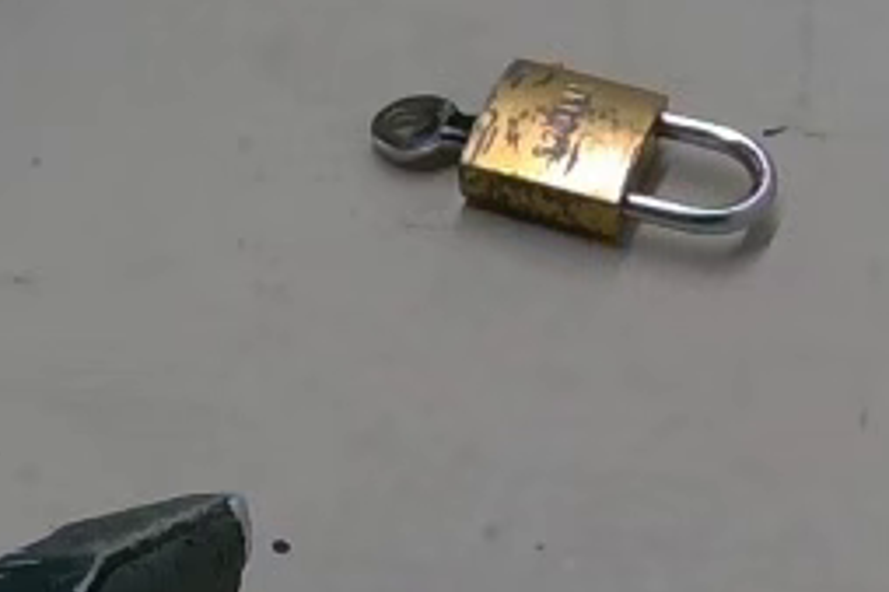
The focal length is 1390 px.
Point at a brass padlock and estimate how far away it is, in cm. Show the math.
Location: (561, 145)
Endpoints: (397, 101), (771, 205)
Span in the image = √((771 - 397)² + (205 - 101)²) = 388 px
Real span ≈ 5.7 cm
Depth = focal length × real span / span in the image = 1390 × 5.7 / 388 = 20.4 cm
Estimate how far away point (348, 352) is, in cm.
17.8
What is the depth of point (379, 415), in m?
0.172
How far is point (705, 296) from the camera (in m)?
0.182
